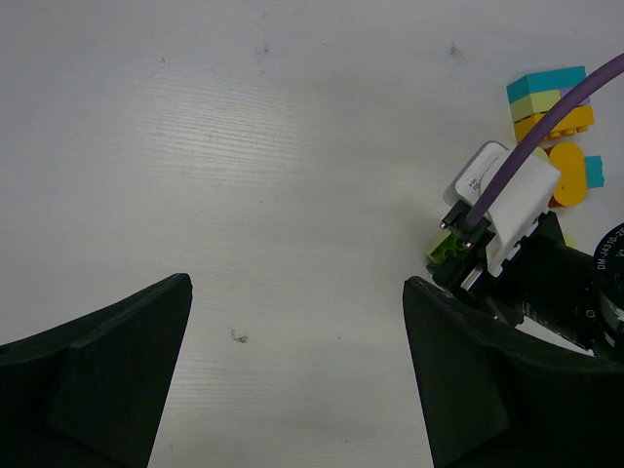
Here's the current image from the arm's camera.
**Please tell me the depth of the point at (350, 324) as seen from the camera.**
~36.8 centimetres

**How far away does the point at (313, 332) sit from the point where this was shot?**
~36.3 centimetres

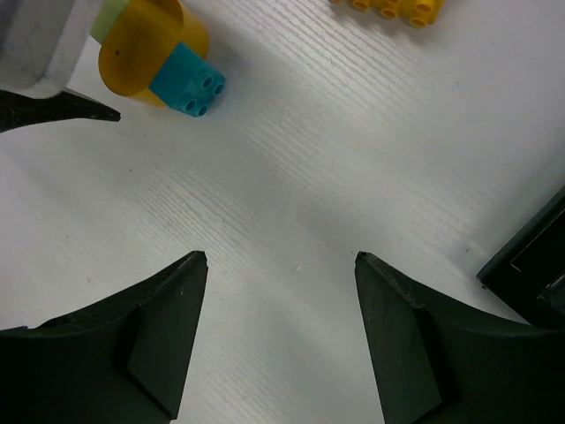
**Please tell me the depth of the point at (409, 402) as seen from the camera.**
~8.6 centimetres

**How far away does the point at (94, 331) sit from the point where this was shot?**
~6.6 centimetres

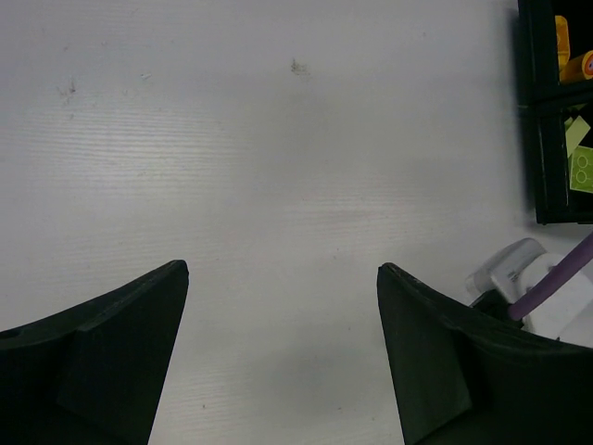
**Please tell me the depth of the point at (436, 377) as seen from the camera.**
~8.5 centimetres

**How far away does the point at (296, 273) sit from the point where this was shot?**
~32.6 centimetres

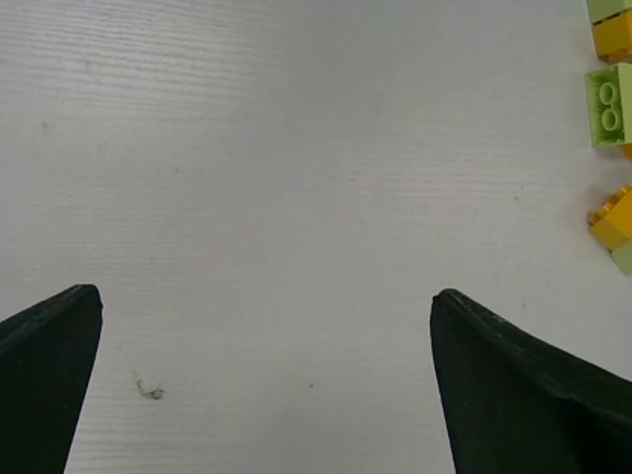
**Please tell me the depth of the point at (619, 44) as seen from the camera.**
~35.9 centimetres

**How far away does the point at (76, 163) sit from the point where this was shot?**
~32.1 centimetres

